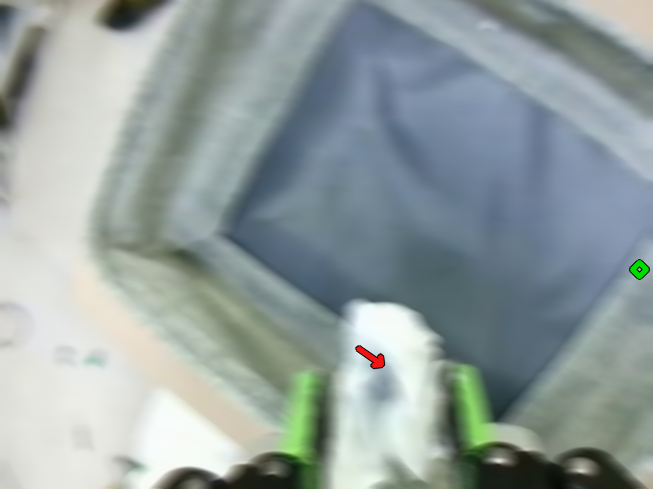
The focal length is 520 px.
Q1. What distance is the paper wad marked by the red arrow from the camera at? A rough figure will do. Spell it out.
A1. Thirteen centimetres

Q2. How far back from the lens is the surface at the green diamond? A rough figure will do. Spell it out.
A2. Twenty-three centimetres

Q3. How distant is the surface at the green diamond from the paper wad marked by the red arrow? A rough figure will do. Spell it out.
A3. Eighteen centimetres

